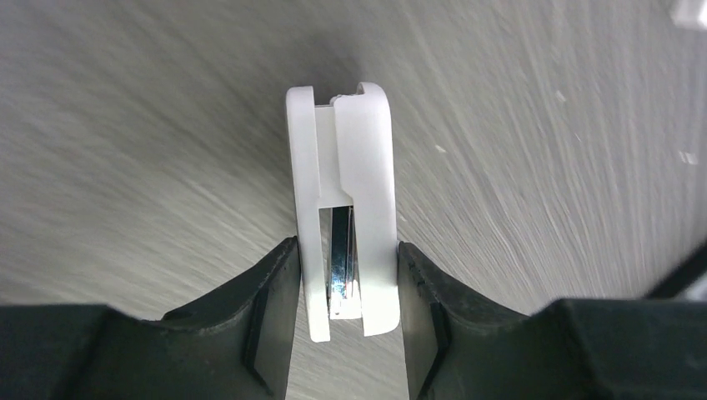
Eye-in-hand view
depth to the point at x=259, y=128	15 cm.
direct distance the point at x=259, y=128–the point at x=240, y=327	10 cm.
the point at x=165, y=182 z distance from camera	15 cm.
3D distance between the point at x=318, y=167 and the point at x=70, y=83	9 cm.
